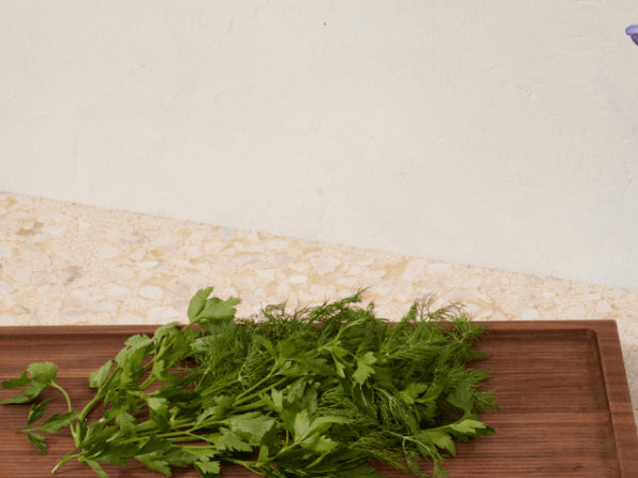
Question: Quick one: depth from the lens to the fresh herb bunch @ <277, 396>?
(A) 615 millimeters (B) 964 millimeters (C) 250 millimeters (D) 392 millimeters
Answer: (B) 964 millimeters

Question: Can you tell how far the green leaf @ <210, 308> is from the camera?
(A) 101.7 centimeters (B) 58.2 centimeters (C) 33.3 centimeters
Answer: (A) 101.7 centimeters

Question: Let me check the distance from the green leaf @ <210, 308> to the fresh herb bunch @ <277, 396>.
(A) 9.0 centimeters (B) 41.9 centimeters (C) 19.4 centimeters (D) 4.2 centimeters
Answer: (A) 9.0 centimeters

